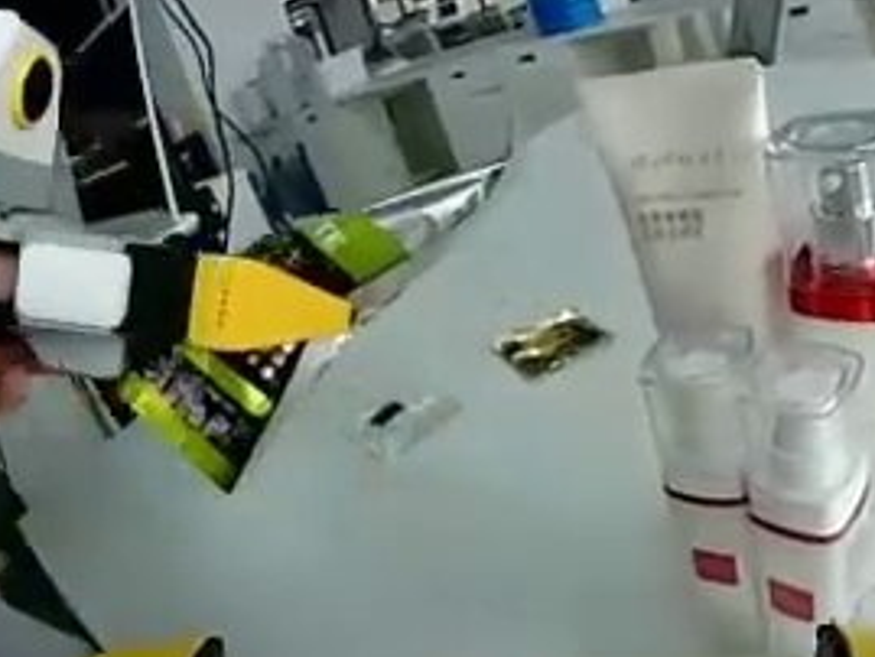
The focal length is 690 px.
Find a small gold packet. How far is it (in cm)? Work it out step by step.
Location: (544, 346)
Endpoints: (508, 363), (590, 322)
Apparent span = sqrt((590 - 508)^2 + (363 - 322)^2) = 92 px
True span: about 6.2 cm
Distance from the camera = focal length * true span / apparent span = 690 * 6.2 / 92 = 46.5 cm
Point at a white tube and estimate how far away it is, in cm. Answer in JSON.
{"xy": [674, 128], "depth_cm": 19.0}
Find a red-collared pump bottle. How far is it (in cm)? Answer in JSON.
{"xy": [857, 274], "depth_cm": 16.7}
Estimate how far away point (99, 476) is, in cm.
50.7
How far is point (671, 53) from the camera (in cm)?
288.2
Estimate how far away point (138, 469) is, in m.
0.494
